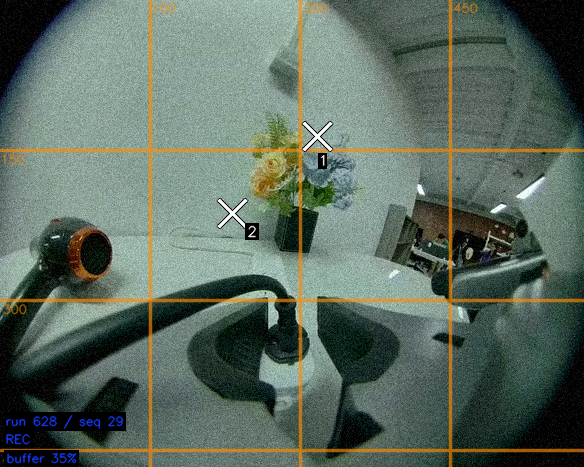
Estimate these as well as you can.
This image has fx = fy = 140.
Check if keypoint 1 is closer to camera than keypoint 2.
No.
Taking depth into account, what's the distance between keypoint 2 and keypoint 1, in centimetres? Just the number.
40.2
